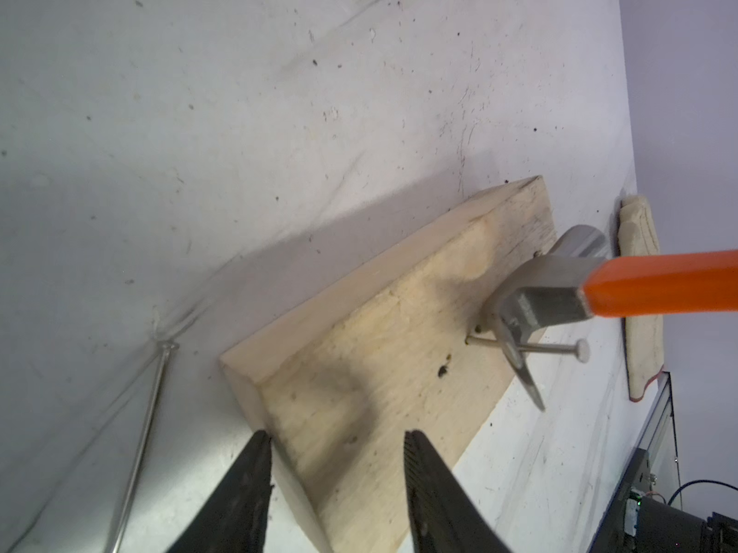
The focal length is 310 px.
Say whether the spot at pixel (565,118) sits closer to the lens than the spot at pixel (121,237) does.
No.
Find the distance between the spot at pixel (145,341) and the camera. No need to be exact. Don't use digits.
Ten centimetres.
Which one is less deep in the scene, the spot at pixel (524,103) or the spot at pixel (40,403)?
The spot at pixel (40,403).
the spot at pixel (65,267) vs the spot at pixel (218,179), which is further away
The spot at pixel (218,179).
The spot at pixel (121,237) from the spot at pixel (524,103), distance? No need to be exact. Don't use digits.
Thirty-one centimetres.
